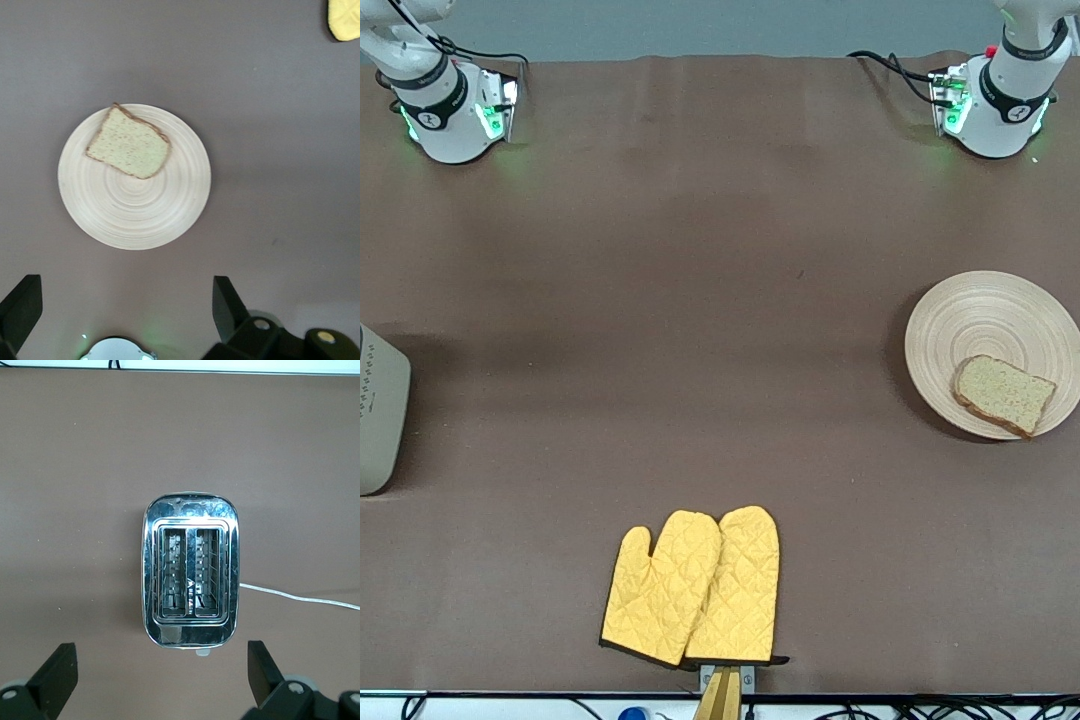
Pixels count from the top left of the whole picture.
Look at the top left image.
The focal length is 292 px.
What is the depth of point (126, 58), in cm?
55.7
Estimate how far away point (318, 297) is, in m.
0.706
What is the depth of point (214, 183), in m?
0.628
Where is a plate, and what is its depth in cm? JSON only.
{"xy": [135, 210], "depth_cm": 62.4}
